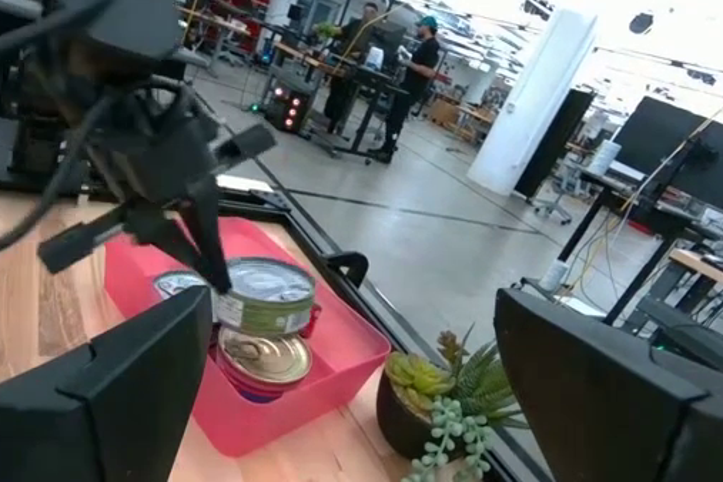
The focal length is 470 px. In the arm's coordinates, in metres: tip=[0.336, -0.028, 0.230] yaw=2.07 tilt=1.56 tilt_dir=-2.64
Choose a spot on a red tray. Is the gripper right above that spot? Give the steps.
Red tray: at (241, 424)
Spot straight below the gripper: below the picture
Offset right in the picture ~ 0.008 m
Offset up in the picture ~ 0.161 m
Picture right, in the arm's axes = (cos(yaw), sin(yaw)) = (cos(2.07), sin(2.07)) = (-0.479, 0.878)
Picture up, in the arm's axes = (-sin(yaw), cos(yaw)) = (-0.878, -0.479)
Move = offset right * picture right + offset up * picture up = 0.008 * (-0.479, 0.878) + 0.161 * (-0.878, -0.479) = (-0.145, -0.070) m
Goal = tip + move = (0.336, -0.028) + (-0.145, -0.070) = (0.191, -0.098) m
Distance to move = sqrt((-0.145)**2 + (-0.070)**2) = 0.161 m
Lined up (within 0.02 m)? 0.161 >= 0.02, so no
